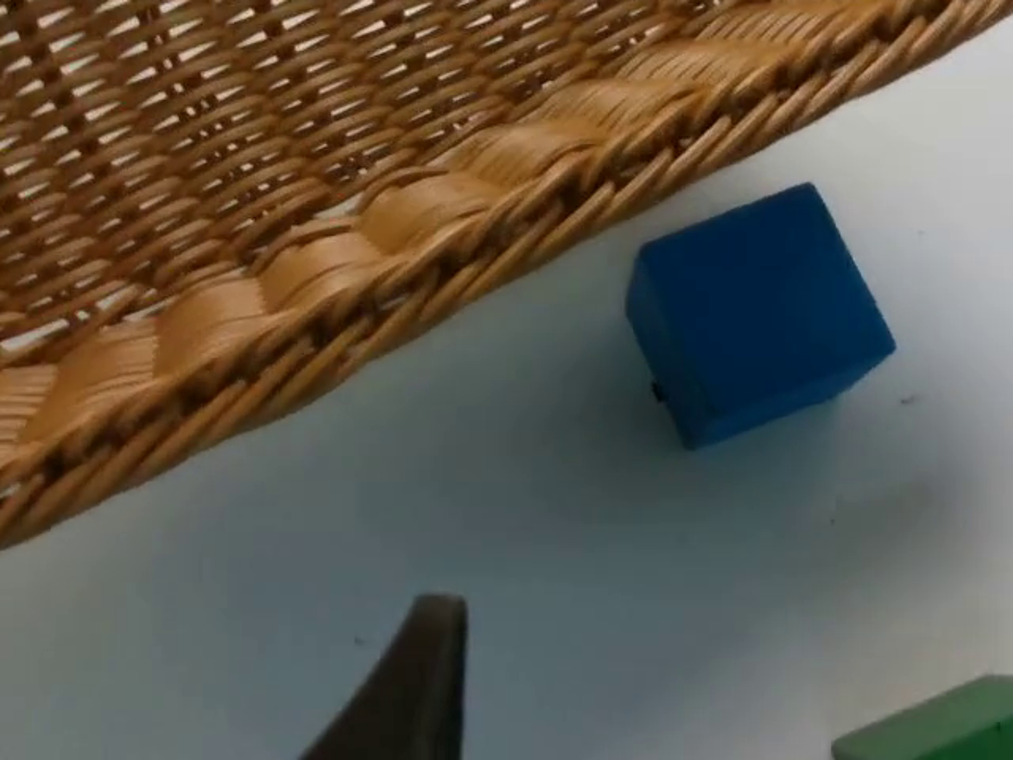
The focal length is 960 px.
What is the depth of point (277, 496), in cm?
29.2
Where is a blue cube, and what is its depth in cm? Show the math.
Position in the image: (757, 323)
Opposite edges: (647, 359), (858, 271)
Apparent size = √((858 − 647)² + (359 − 271)²) = 229 px
Actual size ≈ 6.3 cm
Distance from the camera = focal length × actual size ÷ apparent size = 960 × 6.3 ÷ 229 = 26.4 cm
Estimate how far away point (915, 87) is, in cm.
31.4
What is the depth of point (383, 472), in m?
0.293
